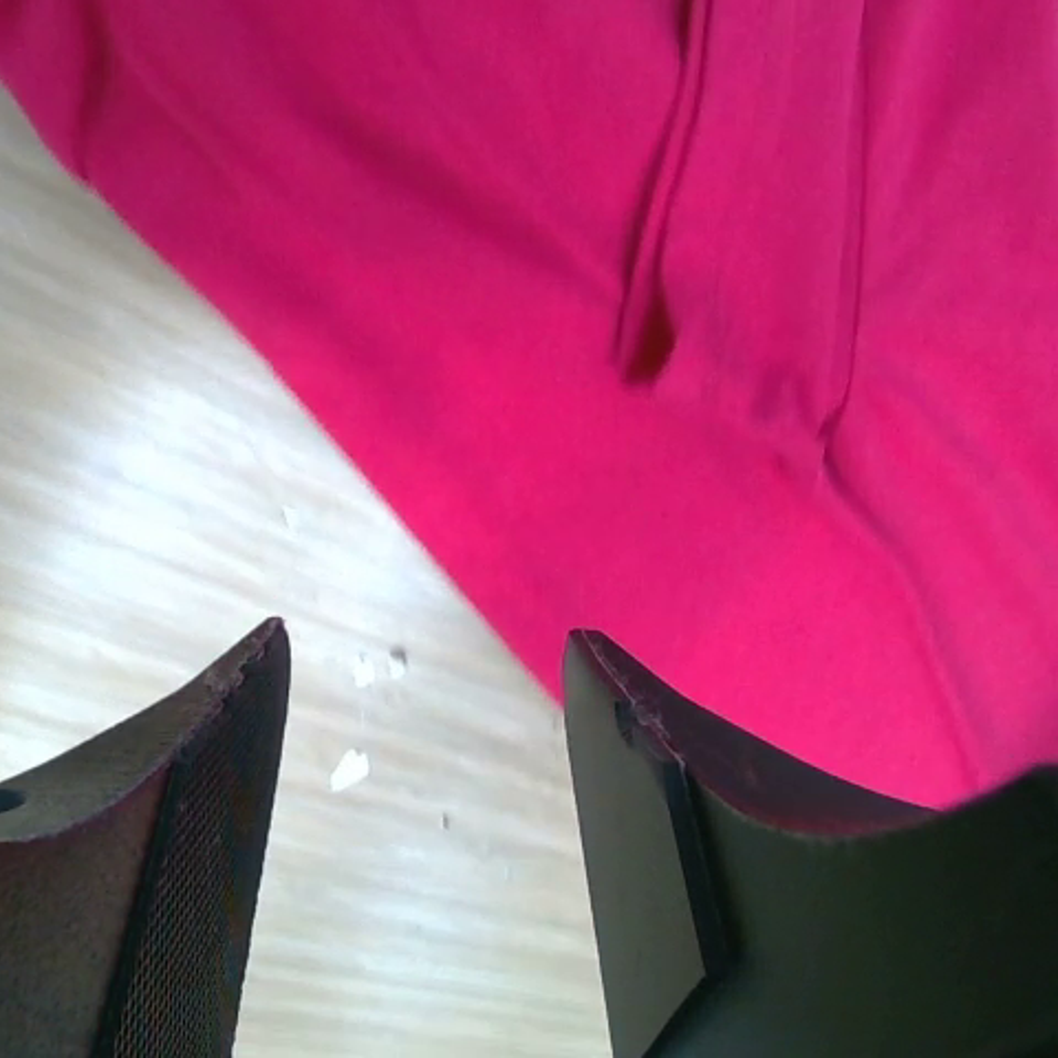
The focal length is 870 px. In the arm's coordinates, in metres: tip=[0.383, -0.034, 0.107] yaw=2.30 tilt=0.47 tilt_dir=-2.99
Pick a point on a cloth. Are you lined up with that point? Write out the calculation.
Cloth: pixel (693, 309)
Going straight down, the gripper lands at: (341, 444)
Offset right in the image: about 0.093 m
Offset up in the image: about 0.032 m
Image right, in the arm's axes = (cos(yaw), sin(yaw)) = (cos(2.30), sin(2.30)) = (-0.666, 0.746)
Image up, in the arm's axes = (-sin(yaw), cos(yaw)) = (-0.746, -0.666)
Move = offset right * image right + offset up * image up = 0.093 * (-0.666, 0.746) + 0.032 * (-0.746, -0.666) = (-0.086, 0.048) m
New position = tip + move = (0.383, -0.034) + (-0.086, 0.048) = (0.297, 0.014) m
Distance to move = sqrt((-0.086)^2 + 0.048^2) = 0.098 m
Lined up (within 0.02 m)? 0.098 >= 0.02, so no
